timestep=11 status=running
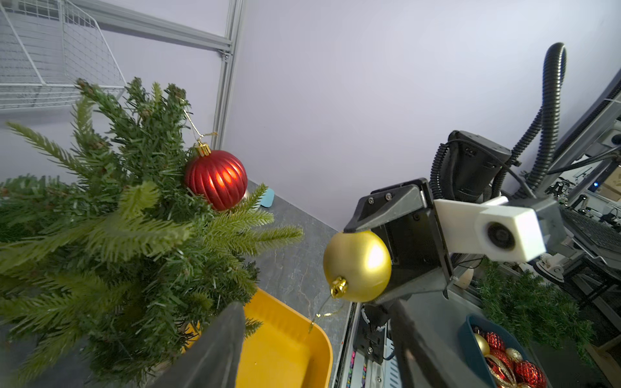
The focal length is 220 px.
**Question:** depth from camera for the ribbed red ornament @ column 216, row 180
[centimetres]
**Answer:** 19.5

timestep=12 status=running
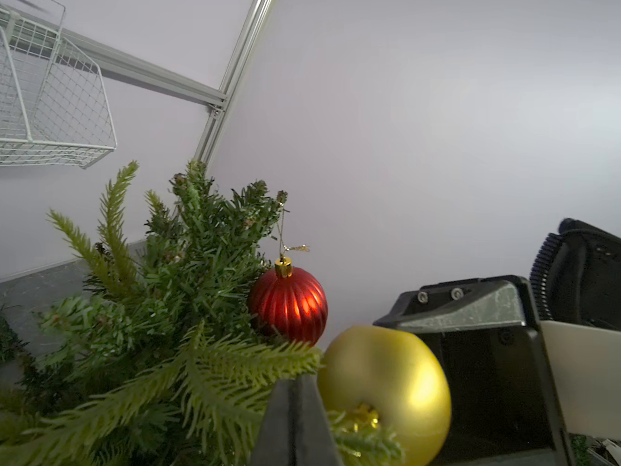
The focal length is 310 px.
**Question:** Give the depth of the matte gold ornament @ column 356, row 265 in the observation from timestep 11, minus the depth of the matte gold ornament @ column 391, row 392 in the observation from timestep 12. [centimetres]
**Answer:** 4.9

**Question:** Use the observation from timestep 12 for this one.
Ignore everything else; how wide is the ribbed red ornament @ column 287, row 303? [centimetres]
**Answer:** 5.5

